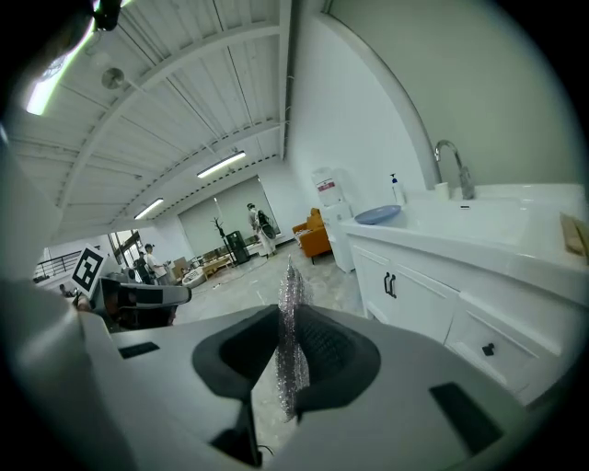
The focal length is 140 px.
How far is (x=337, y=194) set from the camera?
5.224ft

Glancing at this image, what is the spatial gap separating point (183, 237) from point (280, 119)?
479.4cm

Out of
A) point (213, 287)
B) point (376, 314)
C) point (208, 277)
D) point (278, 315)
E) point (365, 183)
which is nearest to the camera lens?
point (278, 315)

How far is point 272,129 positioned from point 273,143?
912mm

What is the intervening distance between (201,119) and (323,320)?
2.820 meters

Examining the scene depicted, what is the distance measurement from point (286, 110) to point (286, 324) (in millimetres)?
3112

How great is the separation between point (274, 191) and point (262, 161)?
3.525ft

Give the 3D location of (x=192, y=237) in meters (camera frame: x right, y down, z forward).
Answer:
(-3.490, 0.074, 4.341)

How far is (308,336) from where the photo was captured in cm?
8.7

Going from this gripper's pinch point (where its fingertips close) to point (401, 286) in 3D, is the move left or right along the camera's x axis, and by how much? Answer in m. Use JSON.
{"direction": "right", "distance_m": 0.442}

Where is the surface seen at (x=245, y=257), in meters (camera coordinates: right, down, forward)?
(-1.500, 0.701, 4.391)

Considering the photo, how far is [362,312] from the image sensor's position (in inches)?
39.54

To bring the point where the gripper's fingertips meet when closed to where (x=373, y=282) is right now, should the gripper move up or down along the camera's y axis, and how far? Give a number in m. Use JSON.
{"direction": "down", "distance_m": 0.206}

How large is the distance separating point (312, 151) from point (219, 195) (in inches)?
137.18

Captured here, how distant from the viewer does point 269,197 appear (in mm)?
4292

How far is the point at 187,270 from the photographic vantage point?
13.860ft

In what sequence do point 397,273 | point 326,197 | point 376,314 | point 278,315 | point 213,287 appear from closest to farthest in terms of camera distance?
point 278,315
point 397,273
point 376,314
point 326,197
point 213,287

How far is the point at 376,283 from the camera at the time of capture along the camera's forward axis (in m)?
0.642

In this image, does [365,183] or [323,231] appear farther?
[323,231]

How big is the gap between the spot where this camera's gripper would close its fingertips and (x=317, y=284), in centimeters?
172.0

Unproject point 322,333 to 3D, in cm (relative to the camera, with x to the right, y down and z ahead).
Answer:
(2.0, 6.2, 7.6)

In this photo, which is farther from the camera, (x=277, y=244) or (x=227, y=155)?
(x=277, y=244)

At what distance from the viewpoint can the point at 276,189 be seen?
4.270 meters

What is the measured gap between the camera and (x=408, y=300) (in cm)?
41.7

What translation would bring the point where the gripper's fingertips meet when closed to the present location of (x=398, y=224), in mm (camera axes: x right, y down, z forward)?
(482, -101, 415)

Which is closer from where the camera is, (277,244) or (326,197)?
(326,197)

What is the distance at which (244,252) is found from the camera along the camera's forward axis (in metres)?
4.390
